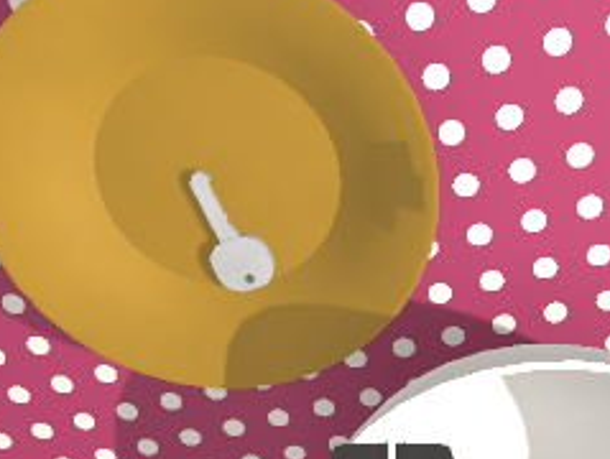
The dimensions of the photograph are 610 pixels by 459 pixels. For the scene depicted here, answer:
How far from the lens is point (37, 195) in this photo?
0.759ft

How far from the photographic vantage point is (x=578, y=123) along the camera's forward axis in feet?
0.662

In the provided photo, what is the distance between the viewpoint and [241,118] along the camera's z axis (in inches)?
8.51

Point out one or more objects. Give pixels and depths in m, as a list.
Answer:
- plate [230,108]: 0.215 m
- key [233,246]: 0.235 m

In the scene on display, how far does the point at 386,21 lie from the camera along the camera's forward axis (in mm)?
197

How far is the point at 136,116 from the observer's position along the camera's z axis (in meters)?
0.222

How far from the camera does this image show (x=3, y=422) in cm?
30.1

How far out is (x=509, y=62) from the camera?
19.6 cm

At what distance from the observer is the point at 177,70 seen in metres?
0.212
